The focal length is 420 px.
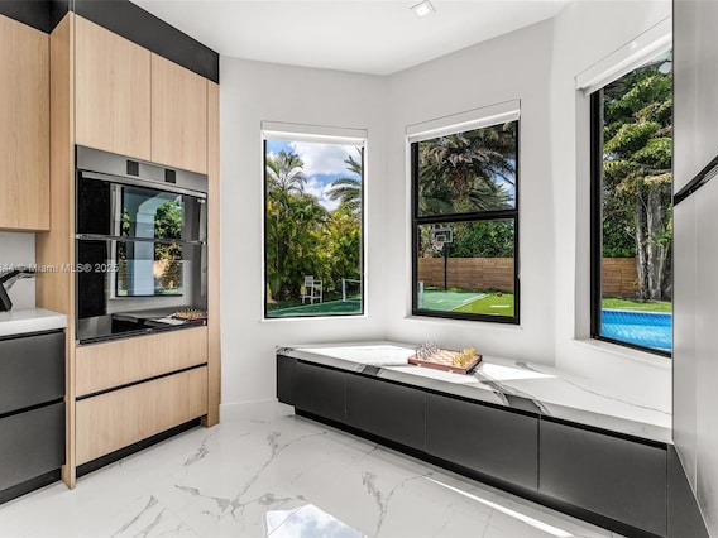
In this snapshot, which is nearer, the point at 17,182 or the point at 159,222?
the point at 17,182

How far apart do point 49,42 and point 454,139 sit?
104 inches

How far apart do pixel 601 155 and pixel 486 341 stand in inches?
55.0

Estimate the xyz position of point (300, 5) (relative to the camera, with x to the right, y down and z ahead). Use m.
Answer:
(-0.36, -1.64, 2.59)

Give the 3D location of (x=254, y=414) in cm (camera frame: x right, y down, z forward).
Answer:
(-82, 114, 326)

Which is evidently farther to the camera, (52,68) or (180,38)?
(180,38)

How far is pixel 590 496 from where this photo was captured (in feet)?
6.02

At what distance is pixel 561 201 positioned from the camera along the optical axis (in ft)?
8.46

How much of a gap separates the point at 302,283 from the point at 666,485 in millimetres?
2613

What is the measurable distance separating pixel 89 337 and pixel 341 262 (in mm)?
1881

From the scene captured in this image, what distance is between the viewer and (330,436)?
2909 mm

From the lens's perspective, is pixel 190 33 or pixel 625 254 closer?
pixel 625 254

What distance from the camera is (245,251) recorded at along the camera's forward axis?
10.7 feet

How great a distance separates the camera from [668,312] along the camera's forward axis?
2.02 meters

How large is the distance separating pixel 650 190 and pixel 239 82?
2.85 metres

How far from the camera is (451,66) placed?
312cm

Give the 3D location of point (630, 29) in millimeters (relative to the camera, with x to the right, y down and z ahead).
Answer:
(1358, -1199, 2076)

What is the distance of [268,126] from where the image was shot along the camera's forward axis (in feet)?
10.8

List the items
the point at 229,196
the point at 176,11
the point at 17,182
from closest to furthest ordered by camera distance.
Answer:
the point at 17,182 < the point at 176,11 < the point at 229,196

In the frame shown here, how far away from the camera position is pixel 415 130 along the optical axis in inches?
131

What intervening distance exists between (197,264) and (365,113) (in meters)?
1.83

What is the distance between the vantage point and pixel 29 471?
211cm

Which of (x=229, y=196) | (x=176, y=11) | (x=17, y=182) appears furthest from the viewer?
(x=229, y=196)
